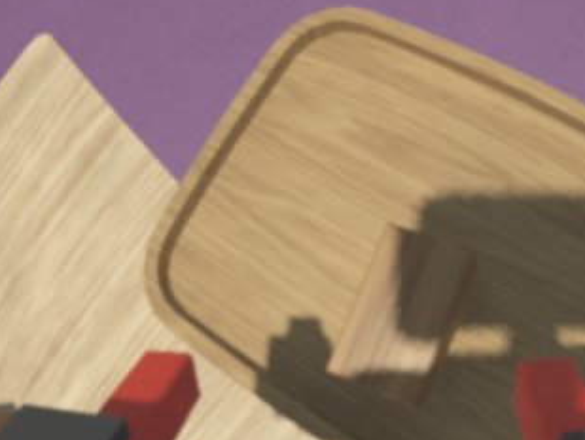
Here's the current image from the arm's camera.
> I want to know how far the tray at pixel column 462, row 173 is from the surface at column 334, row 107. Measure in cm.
5.7
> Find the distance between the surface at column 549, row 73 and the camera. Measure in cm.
18.2
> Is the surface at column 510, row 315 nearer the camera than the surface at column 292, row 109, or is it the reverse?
surface at column 510, row 315
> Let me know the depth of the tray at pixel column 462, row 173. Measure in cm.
17.9
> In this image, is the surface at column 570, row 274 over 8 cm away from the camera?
yes
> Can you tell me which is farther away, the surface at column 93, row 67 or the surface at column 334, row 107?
surface at column 93, row 67
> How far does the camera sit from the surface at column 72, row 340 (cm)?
22.7
